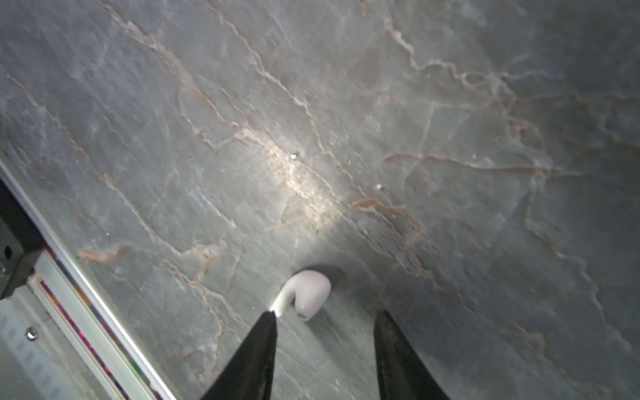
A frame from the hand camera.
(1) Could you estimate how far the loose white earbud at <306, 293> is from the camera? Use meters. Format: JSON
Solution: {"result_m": 0.099}
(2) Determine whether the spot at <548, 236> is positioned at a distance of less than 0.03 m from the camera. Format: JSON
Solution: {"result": false}
